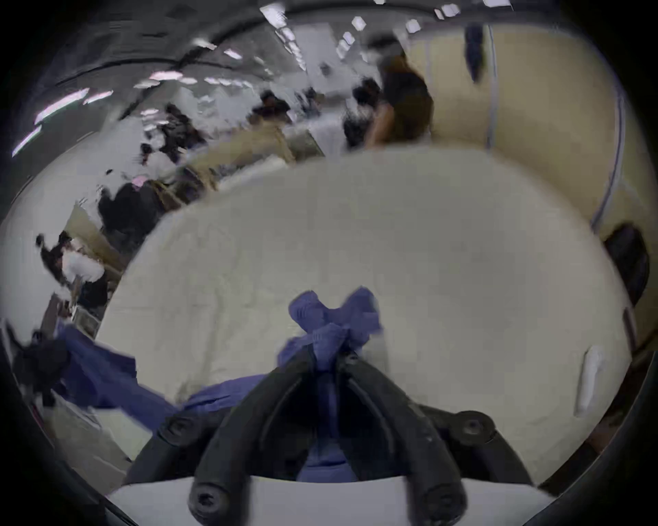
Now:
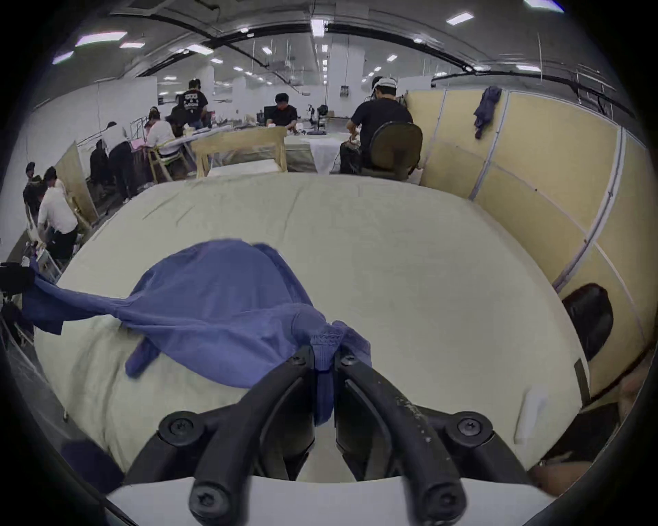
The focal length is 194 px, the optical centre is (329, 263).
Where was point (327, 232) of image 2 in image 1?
[355, 217]
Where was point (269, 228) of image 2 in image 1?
[294, 227]
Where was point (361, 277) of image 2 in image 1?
[401, 258]
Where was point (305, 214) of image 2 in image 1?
[327, 203]
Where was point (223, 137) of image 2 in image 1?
[221, 149]
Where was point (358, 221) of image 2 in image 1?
[382, 198]
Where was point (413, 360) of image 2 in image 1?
[470, 336]
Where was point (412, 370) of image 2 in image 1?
[470, 347]
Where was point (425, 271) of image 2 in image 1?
[464, 236]
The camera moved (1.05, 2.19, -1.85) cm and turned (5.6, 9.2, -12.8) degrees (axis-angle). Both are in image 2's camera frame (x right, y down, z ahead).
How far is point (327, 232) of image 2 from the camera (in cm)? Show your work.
Same point in image 1: (355, 217)
Lens distortion: small
Without the rotation = (355, 217) rotated by (-5.6, -9.2, 12.8) degrees = (331, 240)
Shift in y = 240 − 232 = 8 px, too small to triangulate
Estimated depth ≈ 50.2 cm
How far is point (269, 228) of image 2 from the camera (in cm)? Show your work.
Same point in image 1: (294, 227)
Lens distortion: small
Without the rotation = (294, 227) rotated by (-5.6, -9.2, 12.8) degrees = (269, 235)
Shift in y = 235 − 228 = 7 px, too small to triangulate
Estimated depth ≈ 50.0 cm
